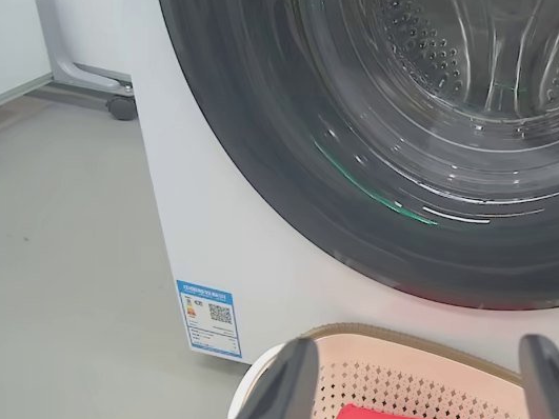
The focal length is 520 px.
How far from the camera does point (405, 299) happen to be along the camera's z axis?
50.0 centimetres

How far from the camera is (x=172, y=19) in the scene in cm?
40.9

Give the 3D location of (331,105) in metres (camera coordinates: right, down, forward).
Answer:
(0.042, -0.082, 0.431)

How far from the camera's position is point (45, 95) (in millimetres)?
1287

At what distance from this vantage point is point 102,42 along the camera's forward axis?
1.229m

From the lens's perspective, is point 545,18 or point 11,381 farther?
point 11,381

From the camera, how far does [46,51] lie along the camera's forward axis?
1.277 metres

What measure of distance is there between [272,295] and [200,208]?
0.111 m

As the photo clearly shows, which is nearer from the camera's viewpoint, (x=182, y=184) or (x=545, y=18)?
(x=545, y=18)

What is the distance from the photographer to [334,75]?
42.5cm

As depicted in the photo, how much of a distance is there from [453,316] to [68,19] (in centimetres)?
106.3

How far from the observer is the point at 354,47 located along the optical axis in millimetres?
426

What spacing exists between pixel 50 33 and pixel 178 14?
3.168 ft

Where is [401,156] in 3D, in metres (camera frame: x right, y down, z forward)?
(0.101, -0.045, 0.430)

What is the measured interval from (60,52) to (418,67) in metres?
1.040

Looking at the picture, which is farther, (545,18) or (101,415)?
(101,415)

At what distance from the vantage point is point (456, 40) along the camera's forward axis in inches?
15.82

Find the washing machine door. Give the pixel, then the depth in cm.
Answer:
(241, 102), 43.1 cm
